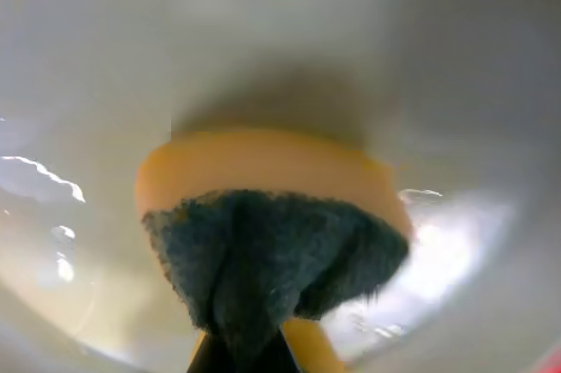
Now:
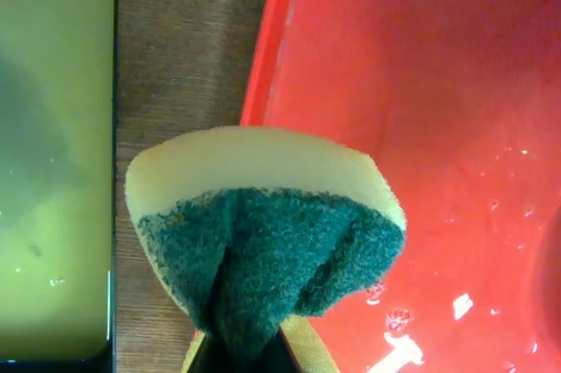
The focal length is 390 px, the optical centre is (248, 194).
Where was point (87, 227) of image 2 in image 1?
out of view
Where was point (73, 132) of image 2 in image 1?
out of view
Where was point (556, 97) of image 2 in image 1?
out of view
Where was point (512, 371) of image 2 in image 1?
out of view
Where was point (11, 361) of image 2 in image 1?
out of view
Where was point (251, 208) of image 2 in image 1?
moved
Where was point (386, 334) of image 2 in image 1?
out of view
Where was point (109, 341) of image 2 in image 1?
out of view
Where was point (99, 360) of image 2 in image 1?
out of view
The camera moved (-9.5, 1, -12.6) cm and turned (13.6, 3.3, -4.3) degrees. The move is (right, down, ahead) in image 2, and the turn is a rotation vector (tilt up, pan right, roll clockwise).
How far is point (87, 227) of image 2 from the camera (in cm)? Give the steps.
Match in image 1: out of view, so can't triangulate
Depth ≈ 20.0 cm
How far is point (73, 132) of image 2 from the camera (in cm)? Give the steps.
Match in image 1: out of view, so can't triangulate
Depth ≈ 19.1 cm
